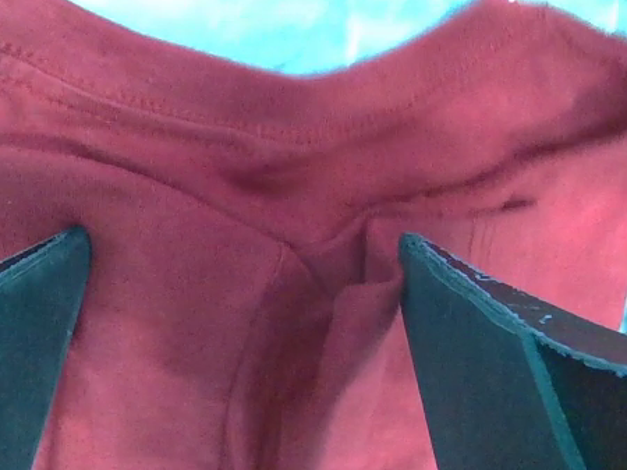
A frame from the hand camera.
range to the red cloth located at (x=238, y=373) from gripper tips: 4.1 cm
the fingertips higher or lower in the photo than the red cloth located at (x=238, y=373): higher
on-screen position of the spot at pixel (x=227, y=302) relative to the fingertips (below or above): below
